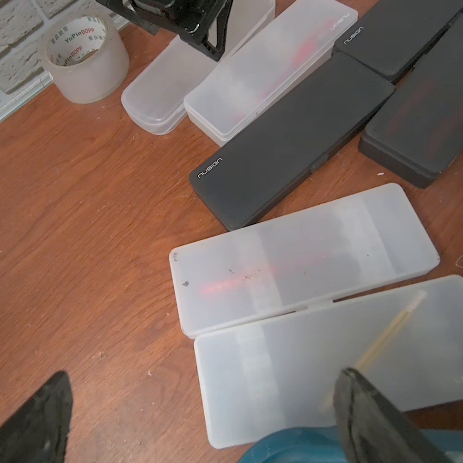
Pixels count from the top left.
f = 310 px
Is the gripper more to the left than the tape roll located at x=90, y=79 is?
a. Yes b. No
b

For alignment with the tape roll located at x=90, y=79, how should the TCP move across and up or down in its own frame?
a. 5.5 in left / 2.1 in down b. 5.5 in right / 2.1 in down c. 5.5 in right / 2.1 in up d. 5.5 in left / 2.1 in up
d

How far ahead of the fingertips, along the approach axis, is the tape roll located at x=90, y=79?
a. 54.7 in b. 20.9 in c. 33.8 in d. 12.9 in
d

